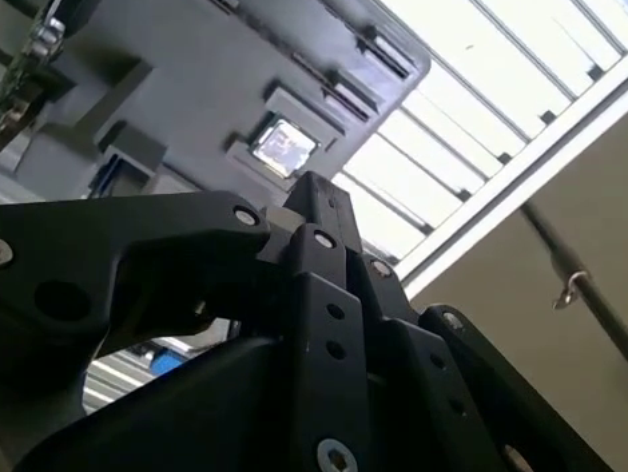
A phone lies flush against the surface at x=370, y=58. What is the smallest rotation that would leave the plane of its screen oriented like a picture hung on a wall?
~88°
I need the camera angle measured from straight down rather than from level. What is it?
~34°
